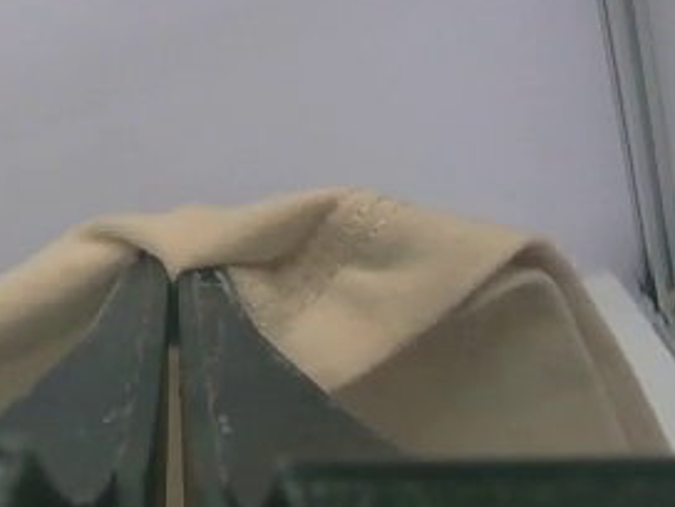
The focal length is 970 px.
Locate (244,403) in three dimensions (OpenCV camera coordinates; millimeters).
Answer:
(-9, 13, 88)

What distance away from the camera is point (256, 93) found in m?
0.88

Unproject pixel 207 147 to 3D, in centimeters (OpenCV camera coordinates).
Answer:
(-12.4, -9.9, 89.8)

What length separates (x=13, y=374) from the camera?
155 mm

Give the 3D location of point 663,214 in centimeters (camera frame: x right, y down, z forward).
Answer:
(31.3, -4.1, 100.6)

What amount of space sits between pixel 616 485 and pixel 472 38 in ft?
2.95

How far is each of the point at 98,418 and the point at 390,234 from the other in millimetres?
82

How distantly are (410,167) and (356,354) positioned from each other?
0.81 metres

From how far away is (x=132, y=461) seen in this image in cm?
7.3

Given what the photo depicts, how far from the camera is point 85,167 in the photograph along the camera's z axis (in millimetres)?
881

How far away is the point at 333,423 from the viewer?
84mm

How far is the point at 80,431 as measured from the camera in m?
0.08

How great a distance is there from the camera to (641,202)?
99.8 cm

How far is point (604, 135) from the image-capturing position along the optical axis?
3.230ft

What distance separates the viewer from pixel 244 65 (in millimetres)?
864

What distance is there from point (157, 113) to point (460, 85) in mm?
285

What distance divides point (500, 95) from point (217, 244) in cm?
82.3
